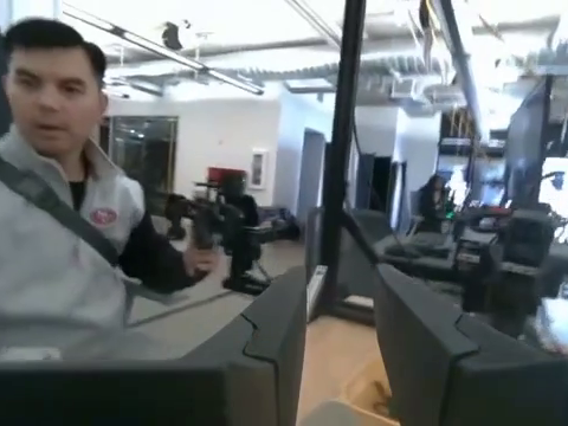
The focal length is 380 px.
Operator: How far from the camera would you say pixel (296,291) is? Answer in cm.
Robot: around 8.4 cm
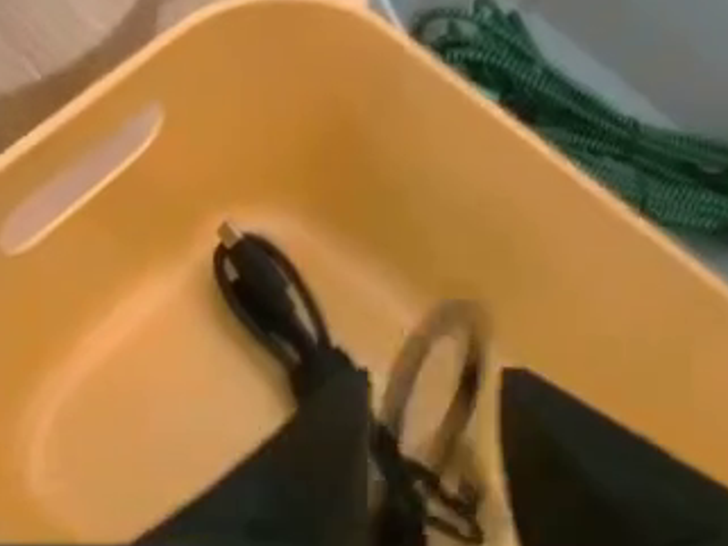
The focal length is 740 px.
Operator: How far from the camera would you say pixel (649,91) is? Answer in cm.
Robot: around 29.6 cm
